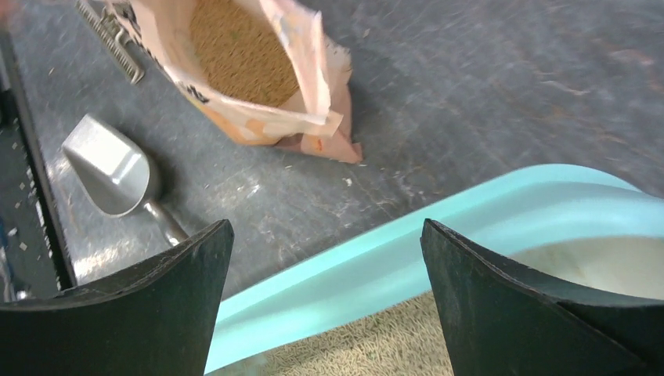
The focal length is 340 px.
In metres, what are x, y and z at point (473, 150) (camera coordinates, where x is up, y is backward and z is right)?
(0.038, -0.340, 0.144)

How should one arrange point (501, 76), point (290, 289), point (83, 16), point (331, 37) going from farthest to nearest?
1. point (83, 16)
2. point (331, 37)
3. point (501, 76)
4. point (290, 289)

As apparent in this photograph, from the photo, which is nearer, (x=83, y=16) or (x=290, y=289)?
(x=290, y=289)

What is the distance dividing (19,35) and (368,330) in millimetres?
603

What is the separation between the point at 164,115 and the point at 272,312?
287 mm

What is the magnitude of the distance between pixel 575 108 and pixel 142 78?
0.491 meters

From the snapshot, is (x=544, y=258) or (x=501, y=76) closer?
(x=544, y=258)

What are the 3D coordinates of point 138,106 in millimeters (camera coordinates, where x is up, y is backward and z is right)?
(103, -419, -241)

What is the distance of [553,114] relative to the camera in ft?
1.084

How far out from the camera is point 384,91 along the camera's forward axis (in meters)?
0.364

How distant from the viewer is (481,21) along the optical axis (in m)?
0.353

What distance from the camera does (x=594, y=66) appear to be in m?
0.328

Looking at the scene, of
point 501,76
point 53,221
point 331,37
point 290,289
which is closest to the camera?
point 290,289

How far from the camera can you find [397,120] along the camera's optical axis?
0.358 m

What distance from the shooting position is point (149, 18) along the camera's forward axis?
197 mm

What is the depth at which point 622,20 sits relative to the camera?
1.079 ft

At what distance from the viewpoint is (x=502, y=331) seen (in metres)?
0.081

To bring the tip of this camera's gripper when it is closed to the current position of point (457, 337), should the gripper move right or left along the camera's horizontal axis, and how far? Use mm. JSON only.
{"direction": "right", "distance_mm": 44}

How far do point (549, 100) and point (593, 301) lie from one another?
33.4cm

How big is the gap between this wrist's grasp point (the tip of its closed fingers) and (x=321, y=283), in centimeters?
12.2

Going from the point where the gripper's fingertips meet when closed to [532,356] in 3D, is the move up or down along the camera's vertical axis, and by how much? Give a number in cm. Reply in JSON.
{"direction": "down", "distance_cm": 1.8}

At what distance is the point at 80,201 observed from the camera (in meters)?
0.419

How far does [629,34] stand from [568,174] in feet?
0.684

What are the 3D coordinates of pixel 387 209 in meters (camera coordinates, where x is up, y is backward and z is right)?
(-0.021, -0.349, 0.058)

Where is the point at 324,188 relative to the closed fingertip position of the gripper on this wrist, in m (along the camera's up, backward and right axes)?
(0.018, -0.214, -0.004)

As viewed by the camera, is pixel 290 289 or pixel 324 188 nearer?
pixel 290 289

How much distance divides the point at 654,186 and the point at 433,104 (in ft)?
0.703
